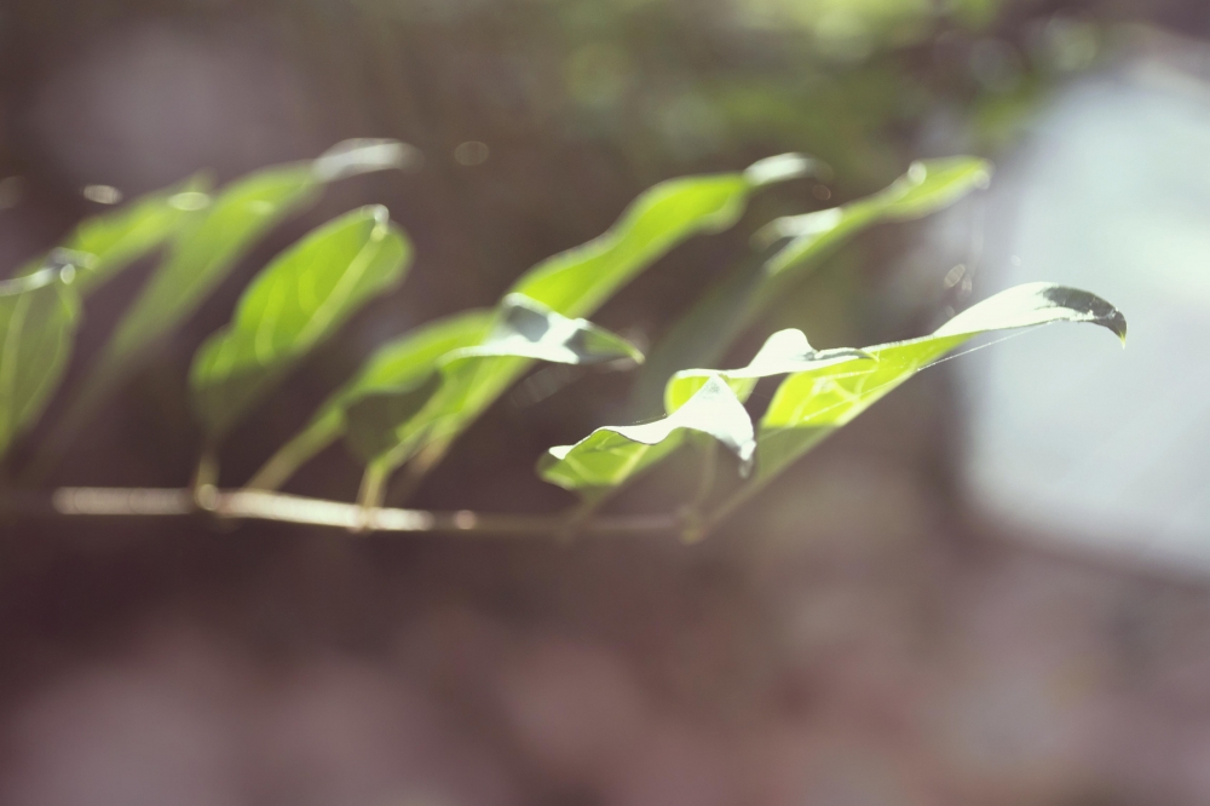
[request] depth from camera for the green leaf at (x=594, y=281)
A) 10.0 cm B) 3.3 cm C) 5.8 cm
[reply] A
[request] How far back from the lens is pixel (x=125, y=235)?
A) 10.6 cm B) 29.4 cm C) 14.9 cm D) 20.9 cm
[reply] A
[request] Quick one: depth of pixel (x=4, y=353)?
A) 10.1 cm B) 20.3 cm
[reply] A
[request] How far is pixel (x=437, y=386) from me, looking through this camera?
A) 9.3 cm B) 5.7 cm
[reply] A
[request] Is pixel (x=257, y=323) more distant from the camera than 8 cm?
A) No B) Yes
[reply] B
[request] What is the Euclidean distance between pixel (x=437, y=386) and the green leaf at (x=594, y=281)?
A) 3.7 cm B) 2.0 cm
[reply] B
